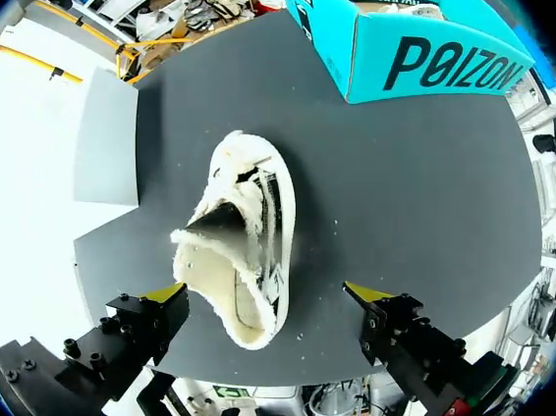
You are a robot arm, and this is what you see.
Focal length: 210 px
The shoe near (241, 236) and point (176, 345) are 309 millimetres apart.
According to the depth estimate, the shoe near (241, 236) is 163 millimetres from the camera.
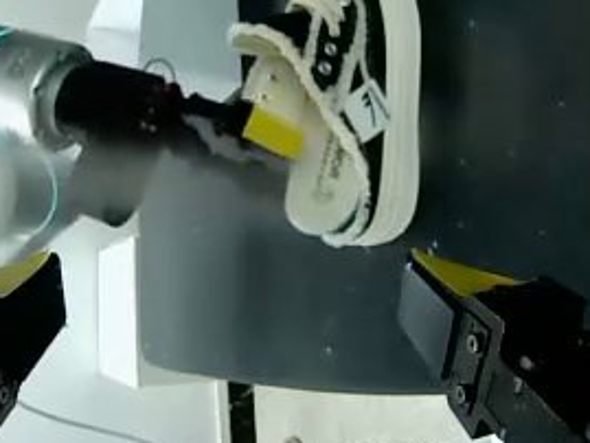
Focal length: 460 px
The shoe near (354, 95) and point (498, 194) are 121 millimetres apart.
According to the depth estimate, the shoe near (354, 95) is 311 millimetres from the camera.
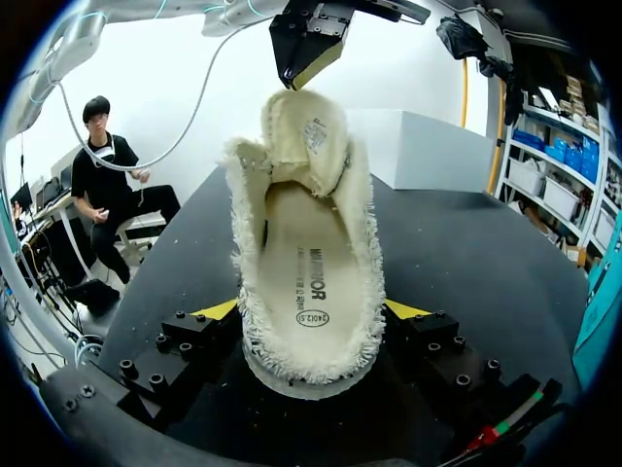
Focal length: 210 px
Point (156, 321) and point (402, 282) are 197 millimetres apart.
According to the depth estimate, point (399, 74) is 1179 millimetres from the camera.
